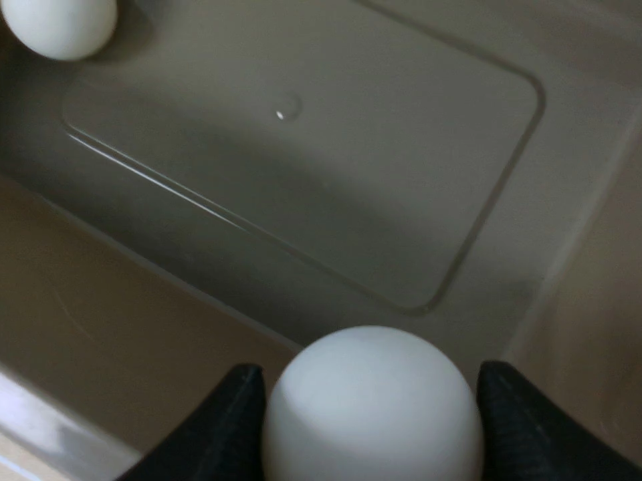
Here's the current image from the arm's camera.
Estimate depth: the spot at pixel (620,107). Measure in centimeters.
21.4 cm, roughly.
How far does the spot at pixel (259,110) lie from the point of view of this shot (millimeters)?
Looks like 241 mm.
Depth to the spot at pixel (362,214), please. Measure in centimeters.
Somewhere near 22.8 cm.
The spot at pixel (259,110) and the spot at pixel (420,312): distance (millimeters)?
Straight line: 100 mm.
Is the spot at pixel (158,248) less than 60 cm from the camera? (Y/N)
Y
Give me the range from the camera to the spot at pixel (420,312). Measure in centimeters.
22.0 cm, roughly.
